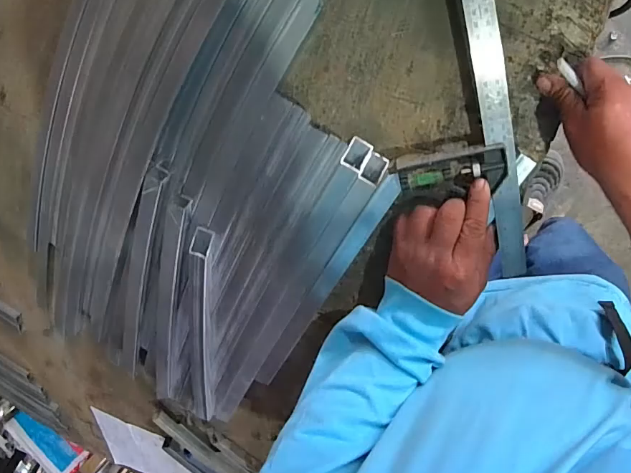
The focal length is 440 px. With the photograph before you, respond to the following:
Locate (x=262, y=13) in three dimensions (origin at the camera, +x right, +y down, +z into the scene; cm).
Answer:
(-5.3, -17.8, 33.0)

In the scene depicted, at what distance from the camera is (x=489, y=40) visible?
0.980 ft

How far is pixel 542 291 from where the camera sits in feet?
1.62

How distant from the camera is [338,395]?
1.208 feet

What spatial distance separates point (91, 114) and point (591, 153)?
0.46 metres

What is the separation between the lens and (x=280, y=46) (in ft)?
1.12

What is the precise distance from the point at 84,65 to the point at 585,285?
63.9cm

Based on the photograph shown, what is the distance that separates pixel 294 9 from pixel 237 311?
1.057 feet

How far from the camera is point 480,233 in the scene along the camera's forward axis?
0.36 meters

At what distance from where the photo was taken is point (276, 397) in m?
0.59

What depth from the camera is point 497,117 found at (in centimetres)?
32.9

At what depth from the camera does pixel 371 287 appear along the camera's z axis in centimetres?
46.9

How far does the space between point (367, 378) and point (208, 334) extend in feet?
0.76

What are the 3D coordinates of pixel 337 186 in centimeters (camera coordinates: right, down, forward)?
(1.9, -4.5, 39.4)

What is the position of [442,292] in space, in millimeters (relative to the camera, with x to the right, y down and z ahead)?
(109, 50, 370)

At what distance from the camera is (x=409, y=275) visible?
1.277ft

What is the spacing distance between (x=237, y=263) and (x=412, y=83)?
0.25 m
